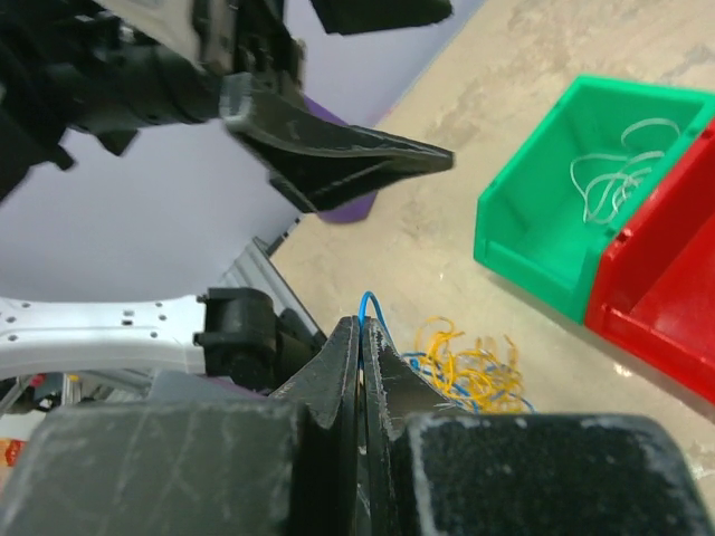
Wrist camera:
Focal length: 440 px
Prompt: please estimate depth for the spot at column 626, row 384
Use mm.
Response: Approx. 322 millimetres.

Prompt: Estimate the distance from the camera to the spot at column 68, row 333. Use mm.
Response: Approx. 371 millimetres.

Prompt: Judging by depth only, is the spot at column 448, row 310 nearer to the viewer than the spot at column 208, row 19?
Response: No.

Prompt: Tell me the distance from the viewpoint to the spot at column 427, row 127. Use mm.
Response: Approx. 602 millimetres.

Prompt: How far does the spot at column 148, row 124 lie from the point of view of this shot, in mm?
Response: Approx. 229 millimetres.

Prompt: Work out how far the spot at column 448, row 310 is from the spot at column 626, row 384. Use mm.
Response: Approx. 171 millimetres.

